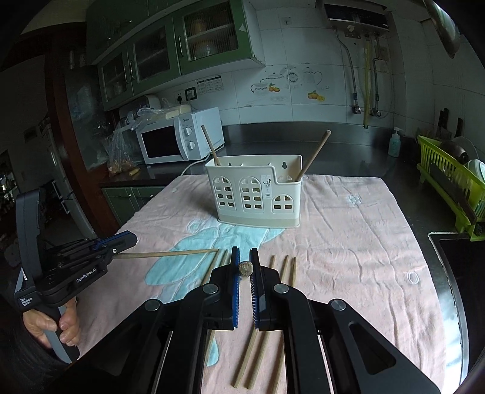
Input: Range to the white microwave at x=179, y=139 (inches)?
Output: 33.7 in.
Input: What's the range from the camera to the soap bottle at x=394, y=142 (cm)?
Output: 69.2 cm.
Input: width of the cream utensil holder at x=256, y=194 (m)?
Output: 0.188 m.
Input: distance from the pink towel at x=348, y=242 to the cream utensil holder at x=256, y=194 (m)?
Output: 0.212 m.
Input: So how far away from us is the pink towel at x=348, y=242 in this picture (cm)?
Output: 32.5 cm.
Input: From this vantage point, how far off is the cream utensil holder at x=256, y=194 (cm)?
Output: 36.9 cm.
